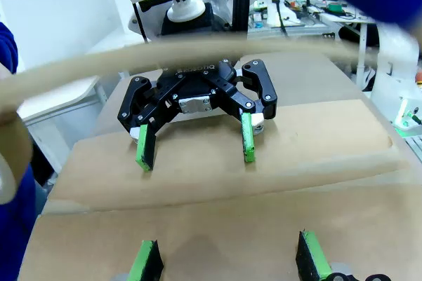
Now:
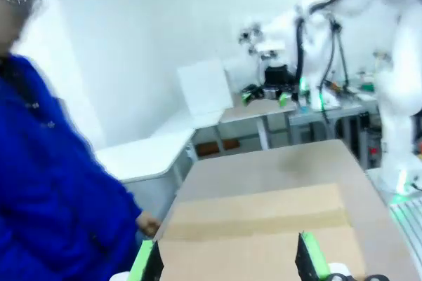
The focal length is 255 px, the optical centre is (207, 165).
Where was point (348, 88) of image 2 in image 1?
[309, 8]
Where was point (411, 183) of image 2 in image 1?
[412, 116]
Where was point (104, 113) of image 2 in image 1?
[25, 41]
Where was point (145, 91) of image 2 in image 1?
[75, 12]
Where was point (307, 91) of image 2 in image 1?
[261, 8]
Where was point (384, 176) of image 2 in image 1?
[376, 103]
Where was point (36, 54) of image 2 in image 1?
out of view
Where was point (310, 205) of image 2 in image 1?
[333, 140]
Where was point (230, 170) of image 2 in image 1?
hidden
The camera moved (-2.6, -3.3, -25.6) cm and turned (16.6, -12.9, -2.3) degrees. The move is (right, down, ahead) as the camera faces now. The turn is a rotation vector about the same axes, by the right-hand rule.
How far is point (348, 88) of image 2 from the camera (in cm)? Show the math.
In image 1: (309, 8)
Lens distortion: too large to triangulate
Estimated depth ≈ 182.0 cm
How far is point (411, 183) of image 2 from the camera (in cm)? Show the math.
In image 1: (412, 116)
Lens distortion: too large to triangulate
Estimated depth ≈ 65.0 cm
